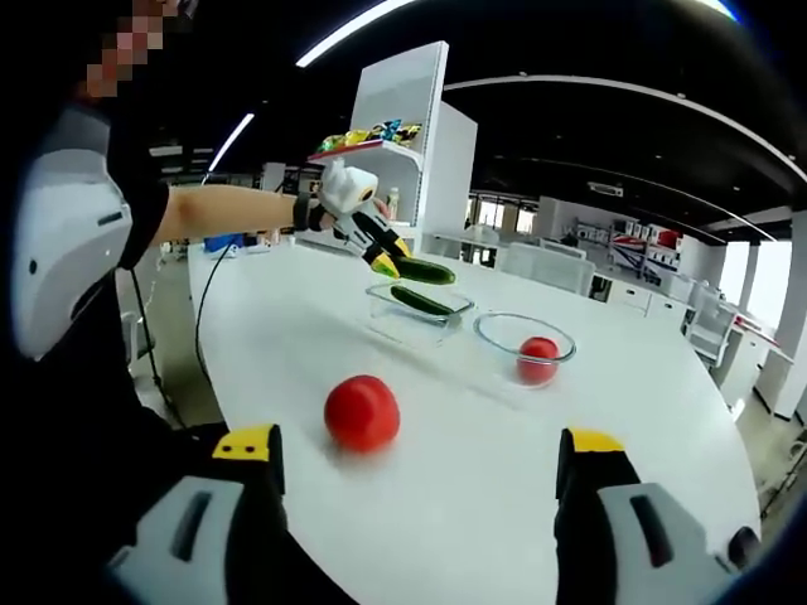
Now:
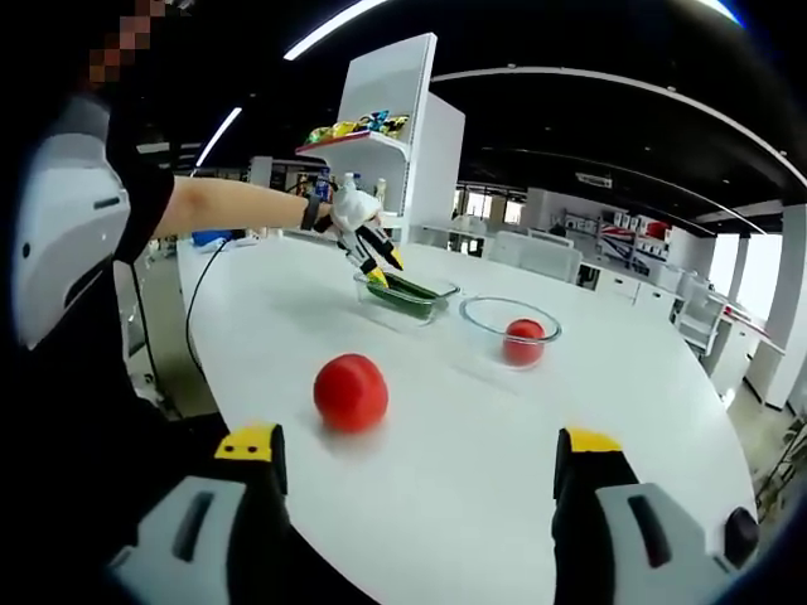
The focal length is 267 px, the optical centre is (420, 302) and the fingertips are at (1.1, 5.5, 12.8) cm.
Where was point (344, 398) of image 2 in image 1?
[355, 420]
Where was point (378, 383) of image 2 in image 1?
[390, 405]
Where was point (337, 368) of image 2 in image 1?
[348, 390]
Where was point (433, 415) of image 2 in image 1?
[444, 436]
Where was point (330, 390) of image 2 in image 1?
[341, 411]
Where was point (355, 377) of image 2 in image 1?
[366, 399]
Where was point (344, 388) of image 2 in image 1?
[355, 410]
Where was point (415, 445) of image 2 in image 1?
[425, 467]
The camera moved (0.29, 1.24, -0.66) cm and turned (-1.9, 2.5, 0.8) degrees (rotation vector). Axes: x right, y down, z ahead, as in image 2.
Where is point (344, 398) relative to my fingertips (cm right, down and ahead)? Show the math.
Same point in image 1: (355, 420)
Lens distortion: too large to triangulate
Estimated depth: about 22.2 cm
Right of the camera: about -6.8 cm
Down from the camera: about 8.6 cm
Offset = (right, down, depth) - fingertips = (-6.8, 8.6, 22.2) - (1.1, 5.5, 12.8) = (-7.9, 3.1, 9.4) cm
If I closed now, would that point be between the fingertips? no
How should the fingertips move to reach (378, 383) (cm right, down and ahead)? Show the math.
Same point in image 1: (390, 405)
Lens distortion: too large to triangulate
Estimated depth: about 24.1 cm
Right of the camera: about -4.0 cm
Down from the camera: about 7.6 cm
Offset = (right, down, depth) - fingertips = (-4.0, 7.6, 24.1) - (1.1, 5.5, 12.8) = (-5.1, 2.1, 11.3) cm
If I closed now, would that point be between the fingertips? no
